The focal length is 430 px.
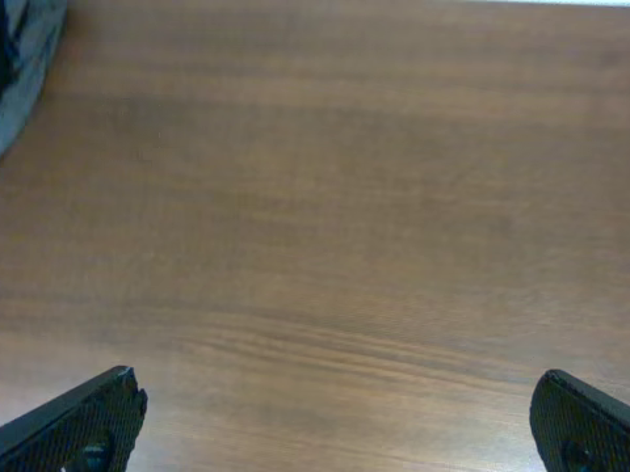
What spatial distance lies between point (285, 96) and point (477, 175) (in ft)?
0.735

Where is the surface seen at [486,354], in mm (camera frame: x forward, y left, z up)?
(389, -160, -111)

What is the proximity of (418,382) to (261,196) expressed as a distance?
0.793 ft

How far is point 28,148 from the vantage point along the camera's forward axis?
50.1 cm

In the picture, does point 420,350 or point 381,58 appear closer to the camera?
point 420,350

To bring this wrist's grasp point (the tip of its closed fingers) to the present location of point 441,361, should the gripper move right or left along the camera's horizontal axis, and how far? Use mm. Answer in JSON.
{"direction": "right", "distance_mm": 115}

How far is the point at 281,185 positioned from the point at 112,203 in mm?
187

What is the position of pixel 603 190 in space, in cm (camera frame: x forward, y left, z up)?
(40.8, -28.8, 4.5)

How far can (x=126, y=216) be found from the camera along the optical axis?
0.466 metres

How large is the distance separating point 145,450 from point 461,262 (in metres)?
0.353

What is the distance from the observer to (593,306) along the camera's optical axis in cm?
38.6

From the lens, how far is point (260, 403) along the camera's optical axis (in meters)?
0.407

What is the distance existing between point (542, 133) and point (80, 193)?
500 millimetres

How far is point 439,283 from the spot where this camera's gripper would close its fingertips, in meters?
0.335

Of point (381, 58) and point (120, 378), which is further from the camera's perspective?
point (381, 58)

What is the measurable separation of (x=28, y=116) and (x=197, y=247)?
0.266 metres

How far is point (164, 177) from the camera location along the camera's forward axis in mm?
471

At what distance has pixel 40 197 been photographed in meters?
0.485

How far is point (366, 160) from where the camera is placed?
1.463 feet

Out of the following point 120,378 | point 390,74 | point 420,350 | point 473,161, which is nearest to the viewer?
point 120,378

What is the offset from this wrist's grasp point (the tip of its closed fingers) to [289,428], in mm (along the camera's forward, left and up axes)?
(304, 28, -145)

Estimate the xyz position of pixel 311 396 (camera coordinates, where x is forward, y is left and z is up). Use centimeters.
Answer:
(40.2, 0.2, -15.2)

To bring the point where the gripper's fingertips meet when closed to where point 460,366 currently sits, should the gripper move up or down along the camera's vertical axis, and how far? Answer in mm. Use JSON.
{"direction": "down", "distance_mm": 87}

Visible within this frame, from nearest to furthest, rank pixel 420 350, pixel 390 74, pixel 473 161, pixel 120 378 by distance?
pixel 120 378
pixel 420 350
pixel 473 161
pixel 390 74

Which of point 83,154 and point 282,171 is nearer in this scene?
point 282,171

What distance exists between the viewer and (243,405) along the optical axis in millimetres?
409

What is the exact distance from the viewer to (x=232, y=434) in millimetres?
404
